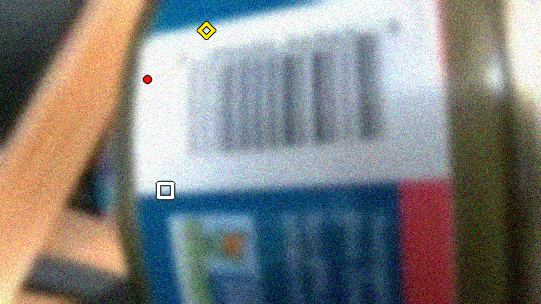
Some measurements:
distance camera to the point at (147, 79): 6.6 cm.
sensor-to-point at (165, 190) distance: 6.1 cm.
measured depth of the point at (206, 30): 6.4 cm.
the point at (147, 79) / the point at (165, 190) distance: 1.7 cm.
